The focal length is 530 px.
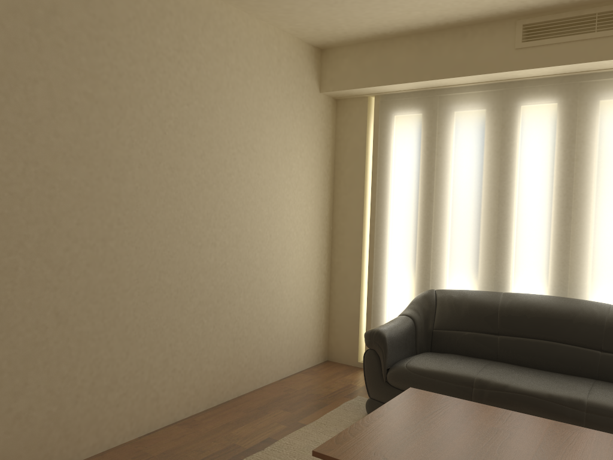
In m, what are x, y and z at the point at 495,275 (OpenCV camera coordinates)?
(1.56, 0.38, 4.37)

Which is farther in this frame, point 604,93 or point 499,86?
point 499,86

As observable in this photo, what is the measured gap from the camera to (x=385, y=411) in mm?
2734

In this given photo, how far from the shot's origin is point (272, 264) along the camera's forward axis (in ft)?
14.8

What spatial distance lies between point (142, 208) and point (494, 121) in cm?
287

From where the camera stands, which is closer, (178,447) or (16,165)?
(16,165)

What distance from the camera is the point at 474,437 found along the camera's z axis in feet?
8.06

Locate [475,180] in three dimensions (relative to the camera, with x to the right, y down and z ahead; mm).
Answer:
(1415, -415, 4457)

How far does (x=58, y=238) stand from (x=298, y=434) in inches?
77.3

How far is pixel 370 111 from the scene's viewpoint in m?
5.09

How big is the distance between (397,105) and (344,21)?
3.22 feet

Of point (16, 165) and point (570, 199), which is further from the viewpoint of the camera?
point (570, 199)

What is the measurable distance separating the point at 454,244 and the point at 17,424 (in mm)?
3427

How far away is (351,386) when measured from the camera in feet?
15.0

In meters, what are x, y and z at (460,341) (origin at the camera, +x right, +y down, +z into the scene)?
(1.18, 0.86, 4.09)

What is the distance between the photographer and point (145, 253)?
341cm

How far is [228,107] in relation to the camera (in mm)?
3976

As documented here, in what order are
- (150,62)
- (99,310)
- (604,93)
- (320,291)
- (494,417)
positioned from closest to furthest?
1. (494,417)
2. (99,310)
3. (150,62)
4. (604,93)
5. (320,291)

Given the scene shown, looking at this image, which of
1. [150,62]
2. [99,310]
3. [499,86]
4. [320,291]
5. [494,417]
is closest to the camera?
[494,417]

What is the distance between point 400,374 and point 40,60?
2.96m

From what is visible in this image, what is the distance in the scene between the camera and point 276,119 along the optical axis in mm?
4464

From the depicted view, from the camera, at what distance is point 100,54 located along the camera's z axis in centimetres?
307

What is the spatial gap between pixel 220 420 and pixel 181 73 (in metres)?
2.42
